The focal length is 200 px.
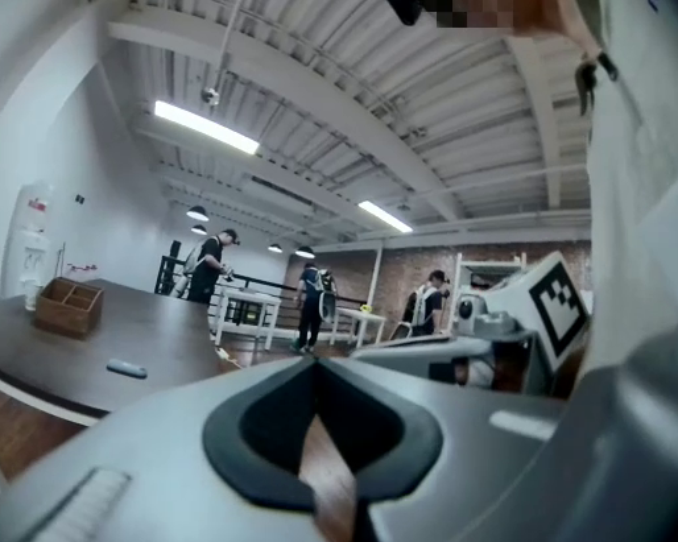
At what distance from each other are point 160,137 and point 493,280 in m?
5.56

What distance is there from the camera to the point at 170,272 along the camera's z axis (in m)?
2.92

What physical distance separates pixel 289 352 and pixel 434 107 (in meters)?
3.66

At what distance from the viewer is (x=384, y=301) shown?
15.029 feet

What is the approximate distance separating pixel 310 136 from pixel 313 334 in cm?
292.6

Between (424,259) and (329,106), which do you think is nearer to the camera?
(329,106)

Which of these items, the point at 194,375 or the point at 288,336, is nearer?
the point at 194,375

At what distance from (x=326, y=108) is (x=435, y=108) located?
3.671 ft

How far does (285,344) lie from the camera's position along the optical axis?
10.611 feet

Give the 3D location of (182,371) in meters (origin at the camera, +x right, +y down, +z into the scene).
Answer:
(-0.410, 0.278, 0.408)

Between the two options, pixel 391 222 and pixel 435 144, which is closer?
pixel 435 144

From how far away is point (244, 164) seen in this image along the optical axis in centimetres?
269.3

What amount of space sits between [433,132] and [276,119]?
1.89 metres

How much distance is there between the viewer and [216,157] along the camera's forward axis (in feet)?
7.96

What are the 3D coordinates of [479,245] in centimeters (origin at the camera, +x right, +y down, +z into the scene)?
(264.6, -44.9, 341.6)

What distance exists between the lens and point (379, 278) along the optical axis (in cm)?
478.6

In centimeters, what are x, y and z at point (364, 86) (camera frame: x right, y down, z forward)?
(30.5, -177.7, 151.8)

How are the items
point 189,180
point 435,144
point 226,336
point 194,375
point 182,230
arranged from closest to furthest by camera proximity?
point 194,375, point 435,144, point 226,336, point 189,180, point 182,230

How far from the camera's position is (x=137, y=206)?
2706 millimetres

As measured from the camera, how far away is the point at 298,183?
329.9cm

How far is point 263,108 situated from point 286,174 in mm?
1323

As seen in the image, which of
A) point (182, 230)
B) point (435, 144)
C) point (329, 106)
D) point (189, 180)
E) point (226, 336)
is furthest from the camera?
point (182, 230)

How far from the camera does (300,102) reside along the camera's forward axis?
1443mm
